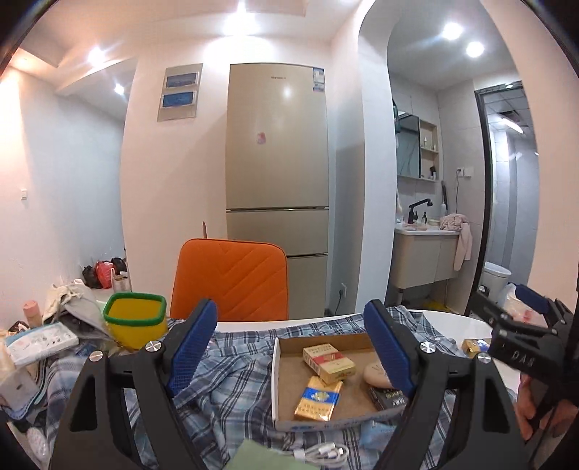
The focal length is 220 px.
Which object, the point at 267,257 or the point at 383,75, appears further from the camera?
the point at 383,75

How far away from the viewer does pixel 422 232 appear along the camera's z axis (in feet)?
4.397

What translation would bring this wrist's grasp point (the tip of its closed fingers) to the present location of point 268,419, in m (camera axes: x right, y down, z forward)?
(-0.028, 0.215, 0.106)

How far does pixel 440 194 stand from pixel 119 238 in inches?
161.10

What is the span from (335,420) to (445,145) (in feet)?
7.988

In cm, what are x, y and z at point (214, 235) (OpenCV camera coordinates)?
(-53.2, -4.5, 154.0)

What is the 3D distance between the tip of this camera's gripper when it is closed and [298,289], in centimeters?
108.4

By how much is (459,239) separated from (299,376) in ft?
5.790

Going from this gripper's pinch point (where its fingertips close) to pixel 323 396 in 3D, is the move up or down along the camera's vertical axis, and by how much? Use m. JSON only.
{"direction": "down", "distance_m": 0.193}

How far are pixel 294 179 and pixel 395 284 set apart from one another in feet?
3.446

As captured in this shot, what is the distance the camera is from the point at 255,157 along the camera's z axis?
1.014 metres

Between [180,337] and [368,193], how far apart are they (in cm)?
130.6

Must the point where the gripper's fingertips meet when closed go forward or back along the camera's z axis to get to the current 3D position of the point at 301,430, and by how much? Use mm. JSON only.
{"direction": "forward", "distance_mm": 84}

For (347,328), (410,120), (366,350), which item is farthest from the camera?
(410,120)

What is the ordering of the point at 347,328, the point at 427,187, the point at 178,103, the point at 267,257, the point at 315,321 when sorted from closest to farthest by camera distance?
the point at 347,328 < the point at 315,321 < the point at 267,257 < the point at 178,103 < the point at 427,187

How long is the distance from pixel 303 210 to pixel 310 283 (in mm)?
394

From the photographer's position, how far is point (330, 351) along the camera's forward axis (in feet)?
1.175

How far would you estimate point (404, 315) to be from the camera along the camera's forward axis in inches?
19.25

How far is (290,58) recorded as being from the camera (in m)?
1.350

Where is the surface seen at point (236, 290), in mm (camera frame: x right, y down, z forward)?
(-142, 134, 582)

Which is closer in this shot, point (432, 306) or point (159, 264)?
point (159, 264)

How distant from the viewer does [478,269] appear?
144.4 centimetres

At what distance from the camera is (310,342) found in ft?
1.270

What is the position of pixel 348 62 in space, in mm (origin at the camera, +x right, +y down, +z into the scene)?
(427, -1272, 1149)

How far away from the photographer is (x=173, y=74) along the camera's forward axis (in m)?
1.207

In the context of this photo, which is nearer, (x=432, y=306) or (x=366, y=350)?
(x=366, y=350)

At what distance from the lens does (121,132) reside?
234.1 centimetres
